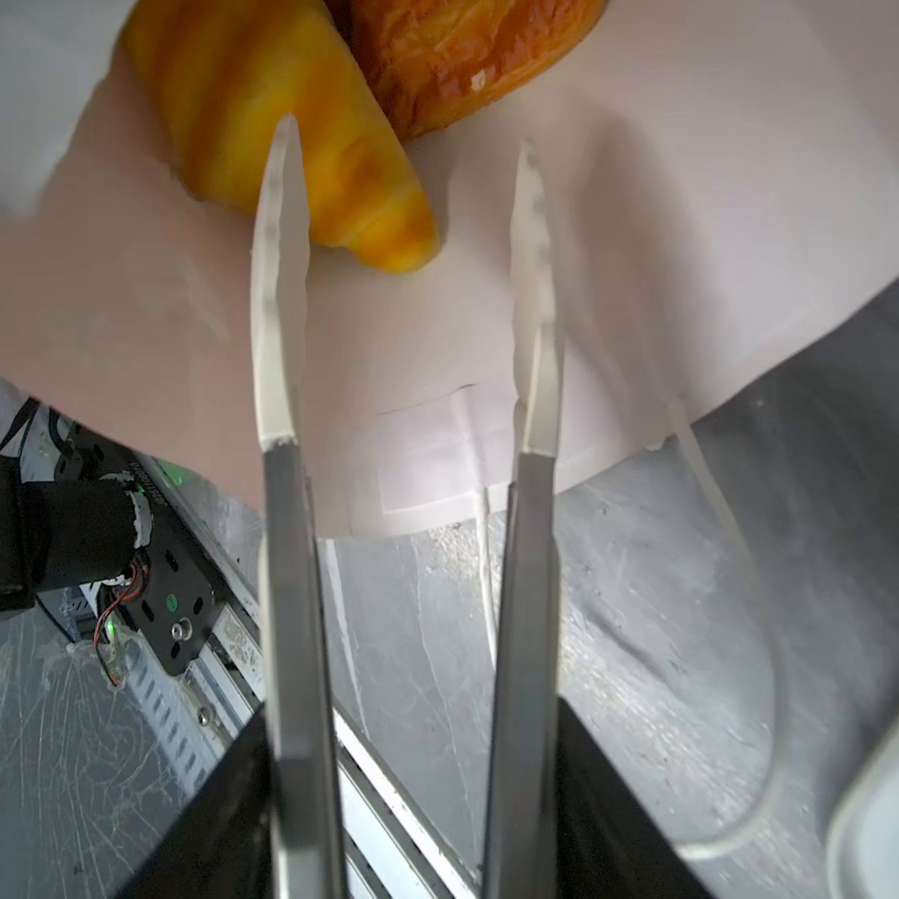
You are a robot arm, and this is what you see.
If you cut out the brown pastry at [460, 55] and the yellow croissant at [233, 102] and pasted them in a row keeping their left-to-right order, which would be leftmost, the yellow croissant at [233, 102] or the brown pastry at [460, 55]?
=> the yellow croissant
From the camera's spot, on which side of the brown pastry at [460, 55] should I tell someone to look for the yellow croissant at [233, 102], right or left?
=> left
